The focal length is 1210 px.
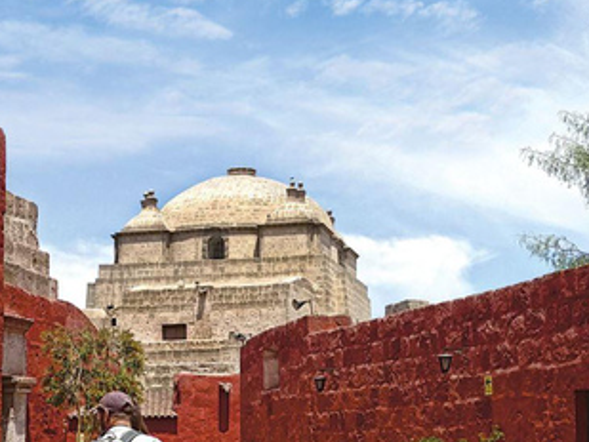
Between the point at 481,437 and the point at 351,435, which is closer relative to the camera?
the point at 481,437

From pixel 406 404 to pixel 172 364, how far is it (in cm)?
1739

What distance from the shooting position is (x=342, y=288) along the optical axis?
4461 cm

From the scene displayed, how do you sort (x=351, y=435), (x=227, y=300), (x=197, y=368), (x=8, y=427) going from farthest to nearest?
(x=227, y=300) > (x=197, y=368) > (x=351, y=435) > (x=8, y=427)

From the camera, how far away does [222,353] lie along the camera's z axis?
33602 millimetres

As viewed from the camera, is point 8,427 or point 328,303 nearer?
point 8,427

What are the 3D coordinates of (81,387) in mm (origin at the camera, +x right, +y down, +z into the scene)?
(-2921, 2283, 16473)

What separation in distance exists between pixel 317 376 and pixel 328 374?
195 millimetres

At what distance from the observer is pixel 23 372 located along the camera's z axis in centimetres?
1472

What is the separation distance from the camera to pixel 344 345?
65.5 feet

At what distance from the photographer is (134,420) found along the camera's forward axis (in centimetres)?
658

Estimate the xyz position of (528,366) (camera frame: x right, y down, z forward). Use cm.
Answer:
(304, 190, 1582)

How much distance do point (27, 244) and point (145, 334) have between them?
21.7 meters

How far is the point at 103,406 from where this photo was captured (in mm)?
6504

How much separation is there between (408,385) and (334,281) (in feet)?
84.1

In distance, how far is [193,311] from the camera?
39742mm

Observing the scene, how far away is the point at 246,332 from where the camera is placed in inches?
1521

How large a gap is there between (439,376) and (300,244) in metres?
25.2

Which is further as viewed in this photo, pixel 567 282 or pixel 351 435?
pixel 351 435

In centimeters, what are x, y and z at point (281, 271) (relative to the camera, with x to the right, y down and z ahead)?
(-47, 176, 4201)

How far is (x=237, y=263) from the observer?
1671 inches

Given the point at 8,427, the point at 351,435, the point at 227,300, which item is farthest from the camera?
the point at 227,300

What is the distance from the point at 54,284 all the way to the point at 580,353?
921 cm
